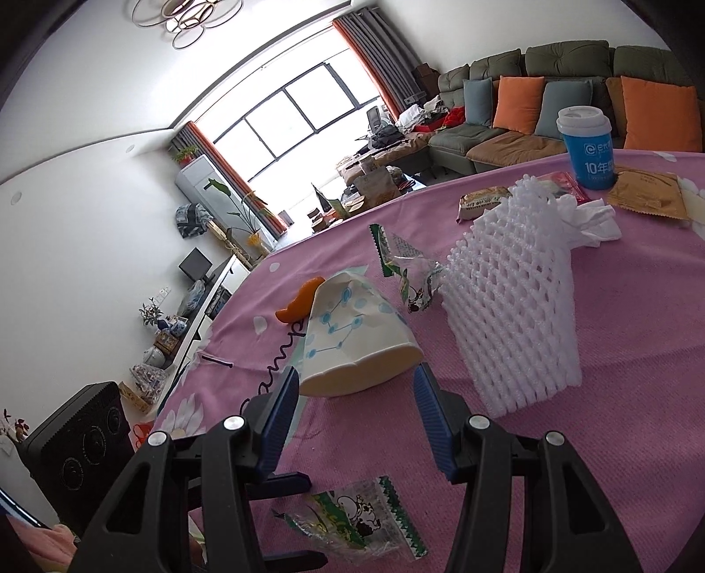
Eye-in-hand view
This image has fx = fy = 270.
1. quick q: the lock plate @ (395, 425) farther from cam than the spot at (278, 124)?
Not found
2. Check whether the spot at (133, 404) lies at a greater depth than the spot at (203, 119).
Nope
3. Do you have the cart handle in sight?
Nope
